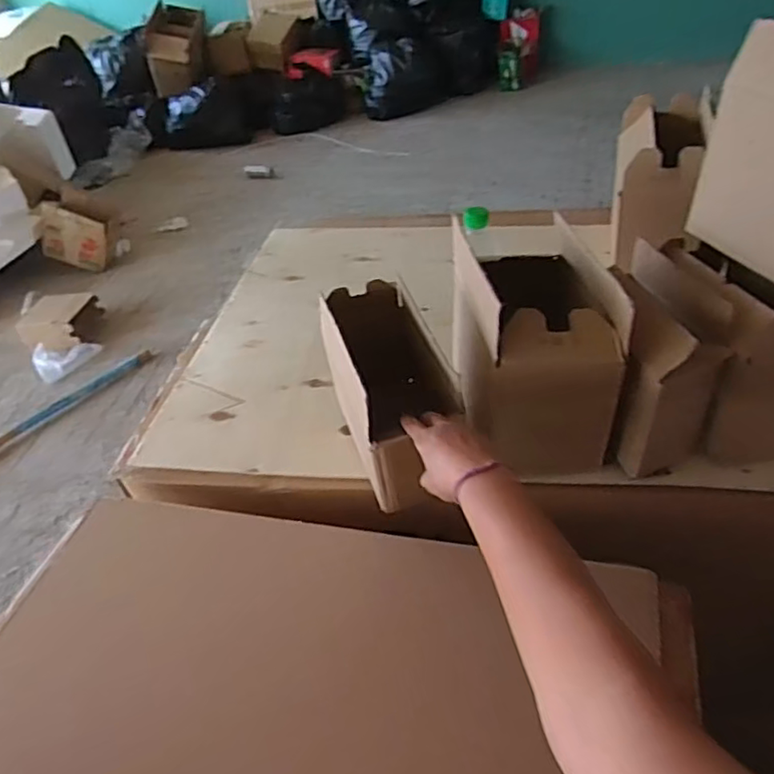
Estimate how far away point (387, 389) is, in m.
0.668
